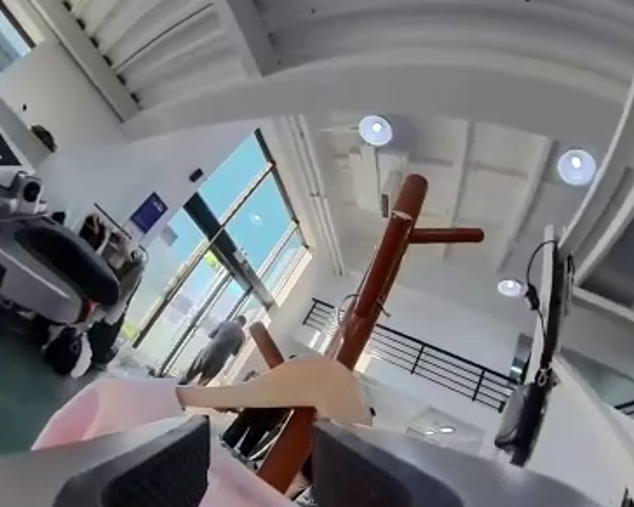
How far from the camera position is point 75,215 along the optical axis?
186.2cm

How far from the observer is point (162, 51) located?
5.151 ft

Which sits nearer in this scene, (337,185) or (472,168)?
(472,168)

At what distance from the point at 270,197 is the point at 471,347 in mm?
4918

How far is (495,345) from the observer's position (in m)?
4.783

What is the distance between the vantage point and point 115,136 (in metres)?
2.076

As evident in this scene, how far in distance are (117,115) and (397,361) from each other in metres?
6.082

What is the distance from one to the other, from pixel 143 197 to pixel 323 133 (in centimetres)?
281.1

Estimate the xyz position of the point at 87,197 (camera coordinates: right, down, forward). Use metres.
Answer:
(-2.162, -0.613, 1.943)

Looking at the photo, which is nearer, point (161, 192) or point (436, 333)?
point (161, 192)

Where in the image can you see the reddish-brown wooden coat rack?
(378, 269)

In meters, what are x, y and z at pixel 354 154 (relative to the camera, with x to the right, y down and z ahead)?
(0.615, -1.564, 4.149)

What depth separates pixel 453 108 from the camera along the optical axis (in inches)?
41.22

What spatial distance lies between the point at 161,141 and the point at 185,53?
1.292 meters

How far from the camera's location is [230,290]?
15.196 feet

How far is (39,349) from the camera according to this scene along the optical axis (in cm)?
172.6

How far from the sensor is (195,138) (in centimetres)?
291.6

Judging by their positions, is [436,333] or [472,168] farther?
[436,333]
